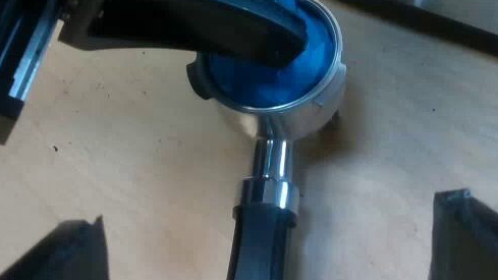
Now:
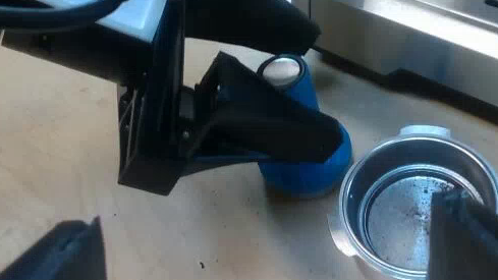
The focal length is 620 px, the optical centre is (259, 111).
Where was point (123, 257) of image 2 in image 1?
out of view
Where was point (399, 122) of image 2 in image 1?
hidden
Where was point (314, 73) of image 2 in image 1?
out of view
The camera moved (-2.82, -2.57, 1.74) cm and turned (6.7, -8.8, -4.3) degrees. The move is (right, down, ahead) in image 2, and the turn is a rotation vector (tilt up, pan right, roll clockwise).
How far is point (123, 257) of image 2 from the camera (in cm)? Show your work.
In image 1: out of view, so can't triangulate
Depth ≈ 32.5 cm
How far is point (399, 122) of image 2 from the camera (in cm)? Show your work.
In image 1: hidden, so can't triangulate
Depth ≈ 34.0 cm
